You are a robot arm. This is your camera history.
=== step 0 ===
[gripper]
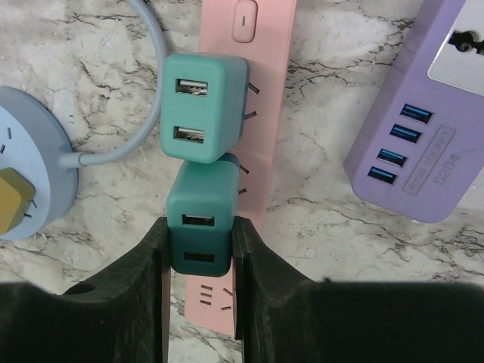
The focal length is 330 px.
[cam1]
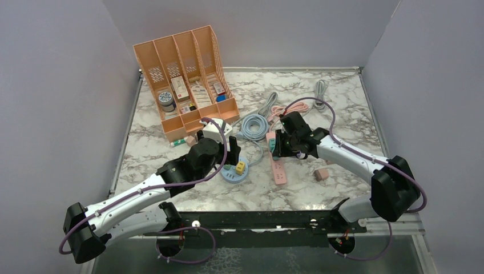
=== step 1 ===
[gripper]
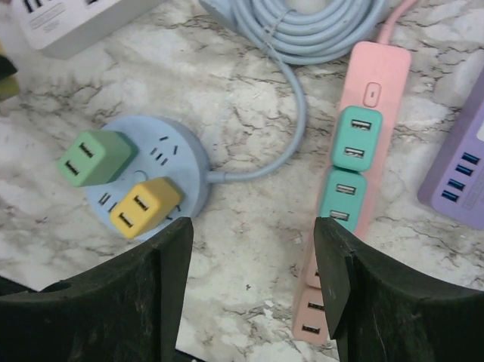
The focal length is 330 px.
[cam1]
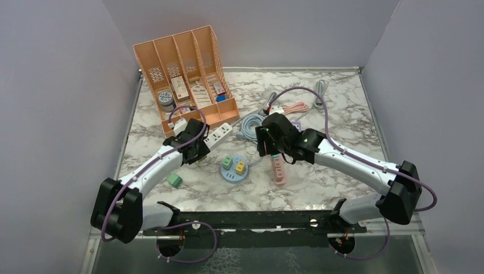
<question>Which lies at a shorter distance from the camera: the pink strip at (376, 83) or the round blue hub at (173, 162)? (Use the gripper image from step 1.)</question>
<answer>pink strip</answer>
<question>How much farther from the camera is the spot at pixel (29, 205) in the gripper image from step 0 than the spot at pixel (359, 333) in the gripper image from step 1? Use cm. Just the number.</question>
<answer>13.3</answer>
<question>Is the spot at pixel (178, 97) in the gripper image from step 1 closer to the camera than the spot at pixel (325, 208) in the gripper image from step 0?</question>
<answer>Nope</answer>
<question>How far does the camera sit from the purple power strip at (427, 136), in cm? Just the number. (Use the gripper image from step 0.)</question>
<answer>15.1</answer>
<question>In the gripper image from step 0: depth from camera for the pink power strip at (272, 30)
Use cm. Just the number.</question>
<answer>15.0</answer>
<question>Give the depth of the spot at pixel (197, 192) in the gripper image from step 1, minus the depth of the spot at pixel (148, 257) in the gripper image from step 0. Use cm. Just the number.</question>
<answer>18.3</answer>
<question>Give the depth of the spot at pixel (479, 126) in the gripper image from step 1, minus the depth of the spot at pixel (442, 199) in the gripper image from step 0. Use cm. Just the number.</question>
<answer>6.5</answer>
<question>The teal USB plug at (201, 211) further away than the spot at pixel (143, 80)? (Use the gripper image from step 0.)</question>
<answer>Nope</answer>
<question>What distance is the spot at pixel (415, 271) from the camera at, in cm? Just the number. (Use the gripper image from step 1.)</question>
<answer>8.2</answer>
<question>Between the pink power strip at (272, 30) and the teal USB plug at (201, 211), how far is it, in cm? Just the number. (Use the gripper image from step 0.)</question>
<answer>8.9</answer>
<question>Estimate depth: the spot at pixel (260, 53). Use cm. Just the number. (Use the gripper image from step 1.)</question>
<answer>28.1</answer>
